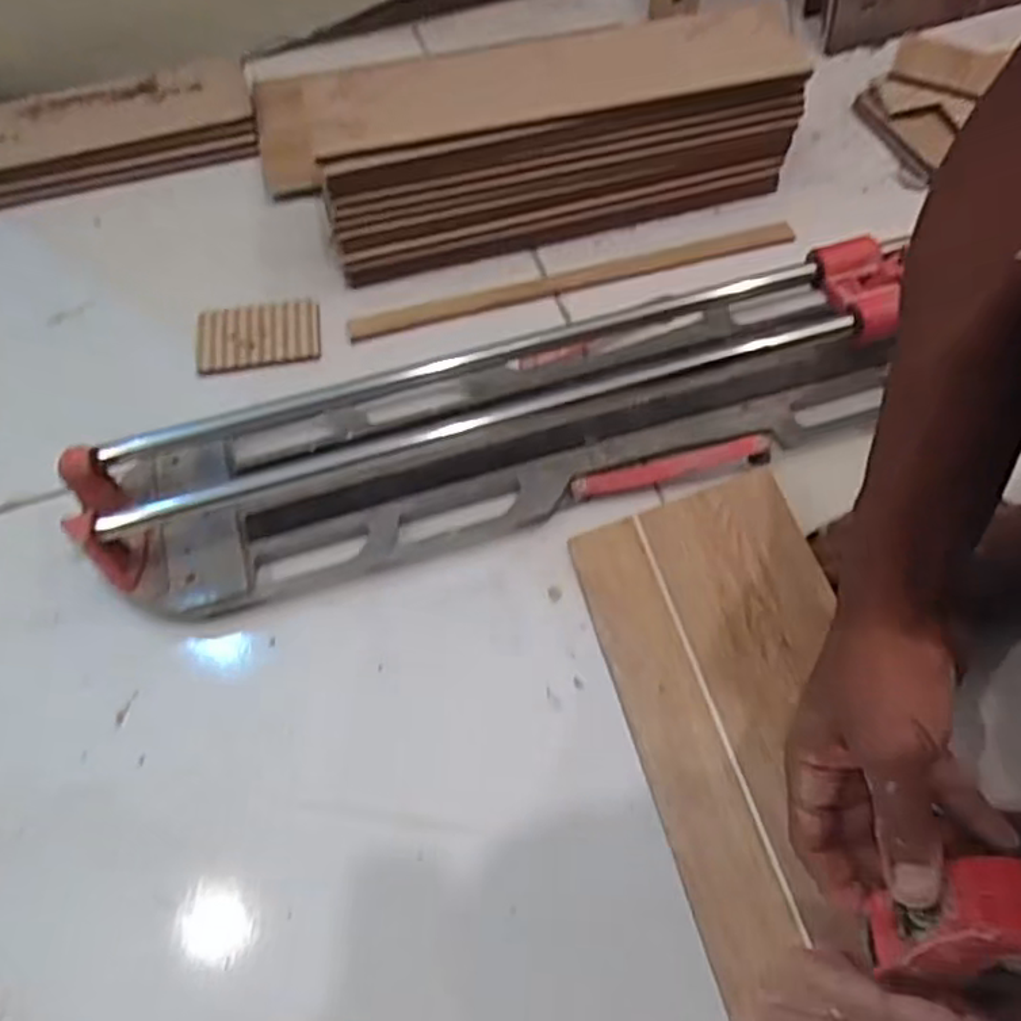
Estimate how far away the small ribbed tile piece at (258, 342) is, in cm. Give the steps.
Edges: (195, 345), (320, 328)
Real size ≈ 10.4 cm
Size in the image = √((320 − 195)² + (345 − 328)²) = 126 px
Focal length ≈ 830 px
Distance from the camera = focal length × real size ÷ size in the image = 830 × 10.4 ÷ 126 = 68.5 cm
